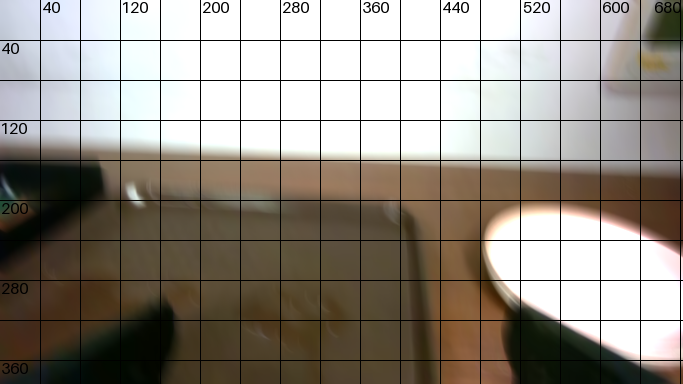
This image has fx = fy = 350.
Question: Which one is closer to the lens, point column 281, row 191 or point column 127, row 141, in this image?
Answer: point column 281, row 191

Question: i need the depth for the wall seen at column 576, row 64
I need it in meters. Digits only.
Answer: 0.518

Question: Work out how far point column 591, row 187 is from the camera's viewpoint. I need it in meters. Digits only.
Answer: 0.528

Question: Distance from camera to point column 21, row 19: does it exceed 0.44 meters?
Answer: yep

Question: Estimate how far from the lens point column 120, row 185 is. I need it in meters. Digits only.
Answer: 0.526

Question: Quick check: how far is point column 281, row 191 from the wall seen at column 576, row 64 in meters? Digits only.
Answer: 0.484

